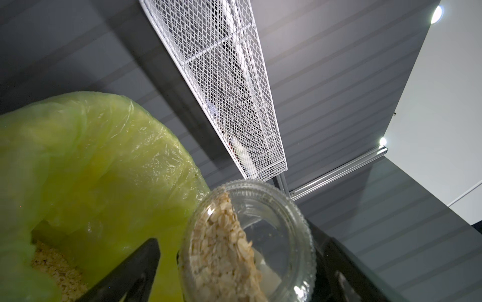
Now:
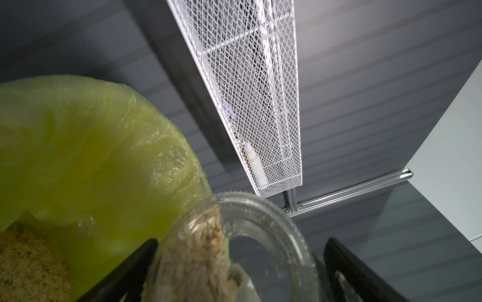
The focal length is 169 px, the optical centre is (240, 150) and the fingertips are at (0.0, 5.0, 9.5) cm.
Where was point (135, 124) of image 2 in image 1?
[134, 129]
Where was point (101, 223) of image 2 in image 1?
[109, 225]
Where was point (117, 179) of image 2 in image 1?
[122, 181]
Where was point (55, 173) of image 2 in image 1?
[70, 177]
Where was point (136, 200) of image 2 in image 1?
[140, 198]
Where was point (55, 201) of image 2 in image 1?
[68, 207]
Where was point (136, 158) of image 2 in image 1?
[137, 160]
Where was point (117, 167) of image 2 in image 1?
[121, 169]
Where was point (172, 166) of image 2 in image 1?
[169, 164]
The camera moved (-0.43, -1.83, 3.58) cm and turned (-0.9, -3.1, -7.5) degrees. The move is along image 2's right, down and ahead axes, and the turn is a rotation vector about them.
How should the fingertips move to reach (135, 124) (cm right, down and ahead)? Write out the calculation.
Match in image 1: (134, 129)
Lens distortion: small
With the camera's turn undone = (134, 129) rotated by (0.9, 3.1, 7.5) degrees = (150, 114)
Disparity in x = 150 - 135 = 15 px
Pixels from centre = 150 - 240 = -90 px
Depth = (focal length × move right - pixels from centre × move ahead) / disparity = (169 × (-0.43) - (-90) × 3.58) / 15 = (-72.67 - (-322.2)) / 15 = 249.53 / 15 = 16.6 cm
Right of the camera ≈ -10.4 cm
Down from the camera ≈ -2.4 cm
Offset = (right, down, depth) - fingertips = (-10.4, -2.4, 16.6) - (0.0, 5.0, 9.5) = (-10.4, -7.4, 7.1) cm
Would closing now pinch that exact spot? no
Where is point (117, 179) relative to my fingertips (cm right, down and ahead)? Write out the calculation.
Match in image 1: (122, 181)
Lens distortion: small
With the camera's turn undone = (122, 181) rotated by (0.9, 3.1, 7.5) degrees = (133, 163)
Disparity in x = 133 - 117 = 16 px
Pixels from centre = 133 - 240 = -107 px
Depth = (focal length × move right - pixels from centre × move ahead) / disparity = (169 × (-0.43) - (-107) × 3.58) / 16 = (-72.67 - (-383.06)) / 16 = 310.39 / 16 = 19.4 cm
Right of the camera ≈ -14.2 cm
Down from the camera ≈ 3.1 cm
Offset = (right, down, depth) - fingertips = (-14.2, 3.1, 19.4) - (0.0, 5.0, 9.5) = (-14.2, -1.9, 9.9) cm
Would closing now pinch that exact spot? no
